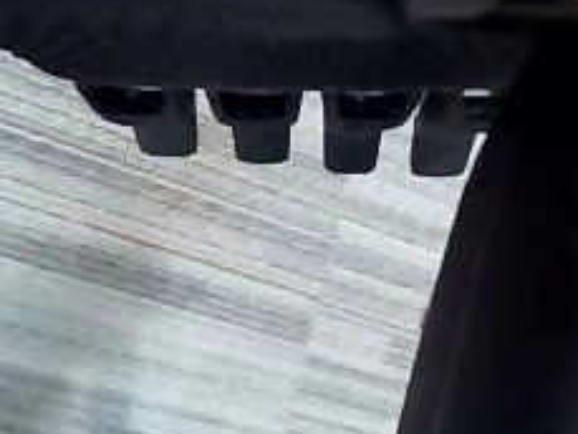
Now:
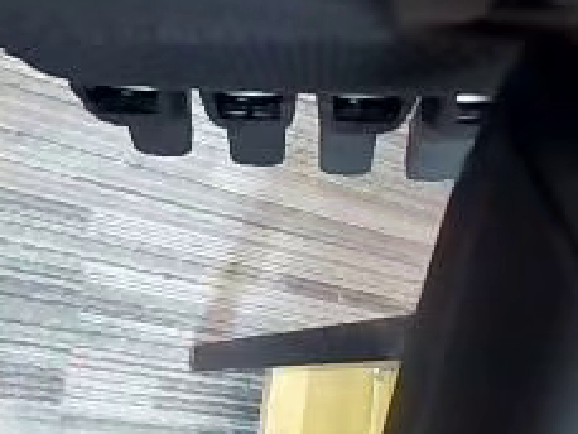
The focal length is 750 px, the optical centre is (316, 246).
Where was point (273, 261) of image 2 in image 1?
hidden
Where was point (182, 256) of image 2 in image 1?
[421, 223]
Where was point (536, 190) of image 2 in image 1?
on the gripper
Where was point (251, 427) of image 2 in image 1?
hidden
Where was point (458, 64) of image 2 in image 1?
on the gripper
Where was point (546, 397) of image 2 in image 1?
on the gripper
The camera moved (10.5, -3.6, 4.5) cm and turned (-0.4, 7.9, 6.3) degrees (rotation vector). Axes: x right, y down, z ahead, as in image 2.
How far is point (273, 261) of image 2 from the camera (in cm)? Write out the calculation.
Same point in image 1: hidden, so can't triangulate
Depth ≈ 63.9 cm
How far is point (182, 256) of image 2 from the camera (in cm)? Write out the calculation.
Same point in image 1: (421, 223)
Lens distortion: small
Corrected for the turn = (421, 223) rotated by (0.4, -7.9, -6.3) degrees = (314, 212)
Shift in x = 314 - 182 = 132 px
Pixels from centre = 314 - 316 = -2 px
Depth = (focal length × move right - pixels from centre × move ahead) / shift = (750 × 10.5 - (-2) × 4.5) / 132 = (7875 - (-9)) / 132 = 7884 / 132 = 59.7 cm
